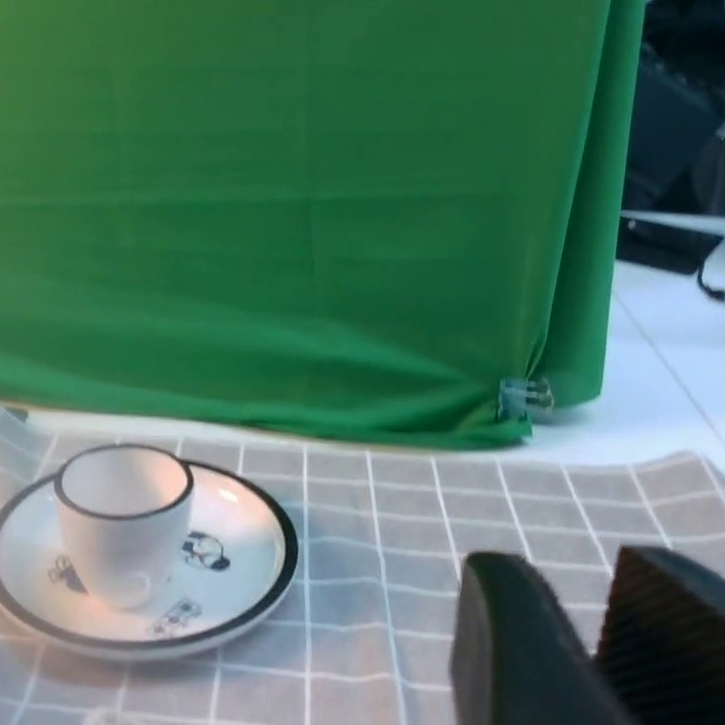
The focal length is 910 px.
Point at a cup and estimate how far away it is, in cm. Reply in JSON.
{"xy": [122, 486], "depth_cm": 51.9}
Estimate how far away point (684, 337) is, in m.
0.89
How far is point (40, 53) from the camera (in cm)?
61.6
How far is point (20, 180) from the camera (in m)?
0.66
